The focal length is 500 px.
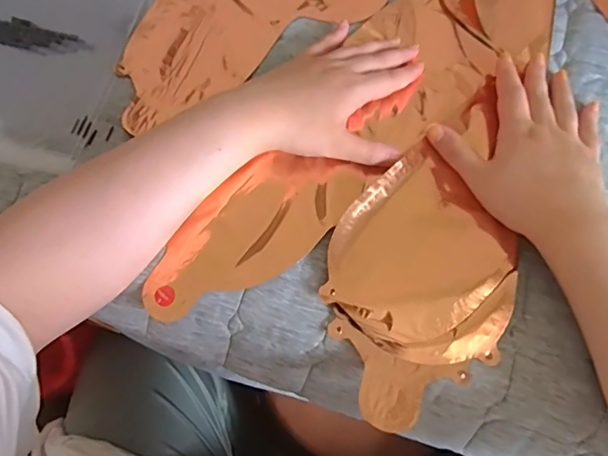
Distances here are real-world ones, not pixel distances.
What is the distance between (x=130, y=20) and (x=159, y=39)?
1.48 inches

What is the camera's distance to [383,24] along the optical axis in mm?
462

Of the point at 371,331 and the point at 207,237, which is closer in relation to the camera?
the point at 371,331

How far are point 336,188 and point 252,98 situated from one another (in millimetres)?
99

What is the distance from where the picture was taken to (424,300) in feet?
1.23

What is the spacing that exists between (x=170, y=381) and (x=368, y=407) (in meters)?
0.29

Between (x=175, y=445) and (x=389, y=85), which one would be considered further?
(x=175, y=445)

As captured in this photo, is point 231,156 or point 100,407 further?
point 100,407

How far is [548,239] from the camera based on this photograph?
14.27 inches

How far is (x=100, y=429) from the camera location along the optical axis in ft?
1.80

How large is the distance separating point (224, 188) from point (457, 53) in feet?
0.78

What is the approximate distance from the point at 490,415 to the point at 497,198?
0.16m

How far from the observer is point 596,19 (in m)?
0.47

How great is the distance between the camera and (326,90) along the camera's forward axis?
1.272 ft

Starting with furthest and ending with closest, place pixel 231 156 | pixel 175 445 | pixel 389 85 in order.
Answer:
pixel 175 445
pixel 389 85
pixel 231 156

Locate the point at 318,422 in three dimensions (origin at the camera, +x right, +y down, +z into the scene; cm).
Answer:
(1.8, 24.3, 63.7)

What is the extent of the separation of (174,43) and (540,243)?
1.133 feet

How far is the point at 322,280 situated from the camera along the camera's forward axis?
0.38 meters

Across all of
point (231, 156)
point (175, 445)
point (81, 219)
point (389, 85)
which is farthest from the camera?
point (175, 445)

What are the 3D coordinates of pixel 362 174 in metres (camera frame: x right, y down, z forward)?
(0.048, -0.044, 0.410)

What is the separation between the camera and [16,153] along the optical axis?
40.5 centimetres

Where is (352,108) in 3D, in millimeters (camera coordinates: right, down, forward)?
(39, -97, 404)

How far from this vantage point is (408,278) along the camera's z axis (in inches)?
14.98
